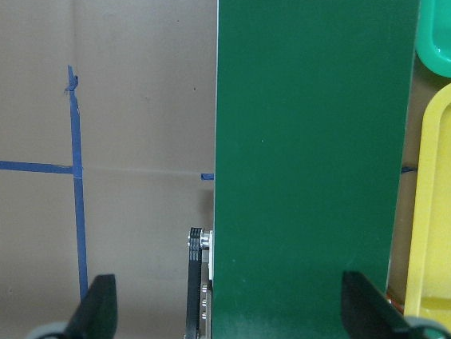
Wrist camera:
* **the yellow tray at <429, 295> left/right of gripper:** Right
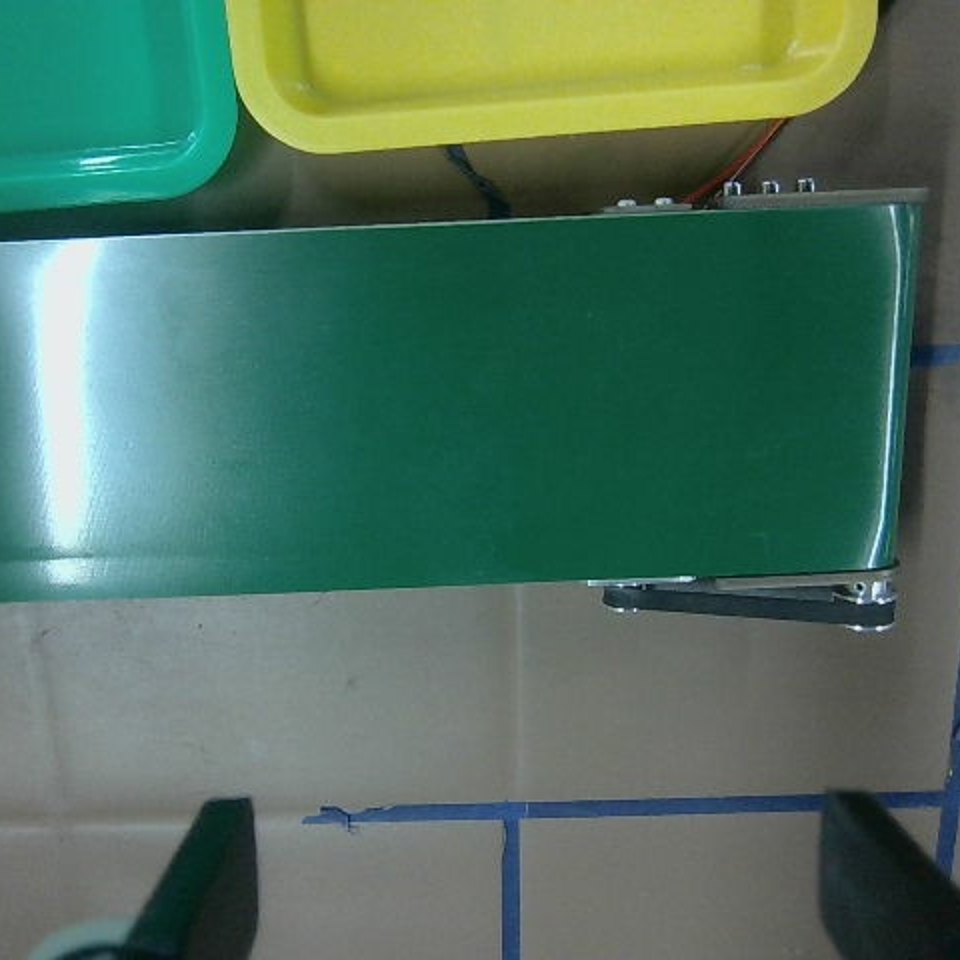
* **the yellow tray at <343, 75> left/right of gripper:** Left
